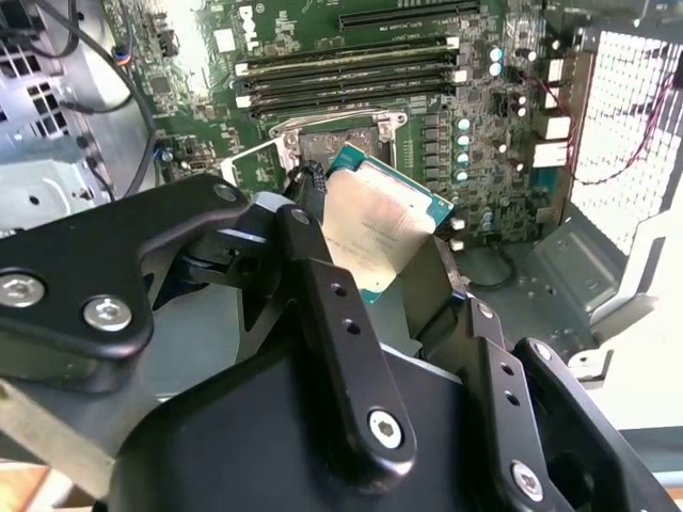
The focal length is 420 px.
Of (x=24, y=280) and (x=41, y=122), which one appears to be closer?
(x=24, y=280)

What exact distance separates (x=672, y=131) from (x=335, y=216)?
161mm

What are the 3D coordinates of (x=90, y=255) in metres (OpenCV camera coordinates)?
(-0.043, 0.000, 0.073)

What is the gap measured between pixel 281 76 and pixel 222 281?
0.226 meters

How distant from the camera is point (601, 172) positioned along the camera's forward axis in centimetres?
26.1

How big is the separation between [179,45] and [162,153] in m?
0.081

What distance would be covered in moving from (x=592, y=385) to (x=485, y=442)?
0.697ft

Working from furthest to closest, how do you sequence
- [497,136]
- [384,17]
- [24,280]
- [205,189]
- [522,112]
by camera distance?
[497,136]
[522,112]
[384,17]
[205,189]
[24,280]

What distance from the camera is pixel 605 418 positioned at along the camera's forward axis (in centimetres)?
9.9

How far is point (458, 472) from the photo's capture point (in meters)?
0.073

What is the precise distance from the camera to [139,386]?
6.9 cm

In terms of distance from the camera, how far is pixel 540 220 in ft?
1.076

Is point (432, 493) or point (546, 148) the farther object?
point (546, 148)

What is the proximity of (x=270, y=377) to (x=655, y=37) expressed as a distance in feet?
0.799

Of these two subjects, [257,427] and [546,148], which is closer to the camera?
[257,427]

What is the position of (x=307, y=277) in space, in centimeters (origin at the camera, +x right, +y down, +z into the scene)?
(-0.7, 0.5, 8.9)

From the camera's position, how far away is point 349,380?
2.71 inches

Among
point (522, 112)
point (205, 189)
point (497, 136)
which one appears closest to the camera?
point (205, 189)

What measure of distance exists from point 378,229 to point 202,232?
73 millimetres

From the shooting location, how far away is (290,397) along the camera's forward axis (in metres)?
0.070

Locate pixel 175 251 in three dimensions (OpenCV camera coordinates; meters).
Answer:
(-0.036, 0.000, 0.092)

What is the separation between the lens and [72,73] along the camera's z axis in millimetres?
310

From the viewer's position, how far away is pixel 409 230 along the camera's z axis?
6.10 inches
